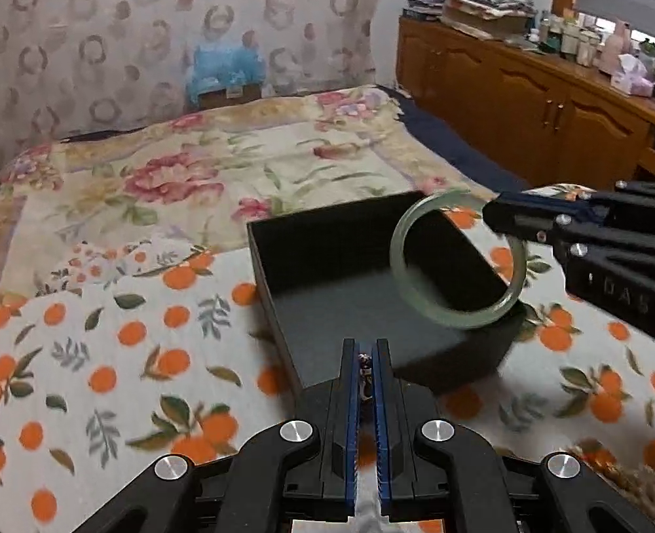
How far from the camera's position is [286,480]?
7.0 centimetres

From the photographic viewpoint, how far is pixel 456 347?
0.613 feet

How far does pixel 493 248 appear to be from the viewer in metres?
0.321

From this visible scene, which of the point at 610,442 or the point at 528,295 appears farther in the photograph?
the point at 528,295

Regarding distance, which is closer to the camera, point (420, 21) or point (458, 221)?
point (458, 221)

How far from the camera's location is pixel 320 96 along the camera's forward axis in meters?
1.355

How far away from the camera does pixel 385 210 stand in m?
0.279

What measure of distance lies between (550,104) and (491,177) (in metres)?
0.598

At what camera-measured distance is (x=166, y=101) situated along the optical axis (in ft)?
5.811

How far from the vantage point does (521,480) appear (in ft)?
0.217

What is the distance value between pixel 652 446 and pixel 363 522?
7.54 inches

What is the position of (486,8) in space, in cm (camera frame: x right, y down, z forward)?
(63.9, -107.3, 132.7)

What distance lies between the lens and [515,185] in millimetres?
949

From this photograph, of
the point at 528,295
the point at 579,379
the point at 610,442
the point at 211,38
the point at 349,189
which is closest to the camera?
the point at 610,442

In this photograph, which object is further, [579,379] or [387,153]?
[387,153]

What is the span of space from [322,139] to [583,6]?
1.475m

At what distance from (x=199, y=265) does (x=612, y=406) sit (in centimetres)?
31.4

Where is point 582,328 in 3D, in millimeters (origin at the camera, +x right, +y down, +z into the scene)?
(189, 48, 255)

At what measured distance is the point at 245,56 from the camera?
68.86 inches

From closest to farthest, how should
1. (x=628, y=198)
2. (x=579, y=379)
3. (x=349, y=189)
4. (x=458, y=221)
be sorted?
(x=628, y=198)
(x=579, y=379)
(x=458, y=221)
(x=349, y=189)

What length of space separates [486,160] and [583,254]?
1.032 meters

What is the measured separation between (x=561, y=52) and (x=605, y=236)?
1.786 metres

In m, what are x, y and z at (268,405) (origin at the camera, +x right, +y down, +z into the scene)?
(-0.035, 0.079, 0.220)
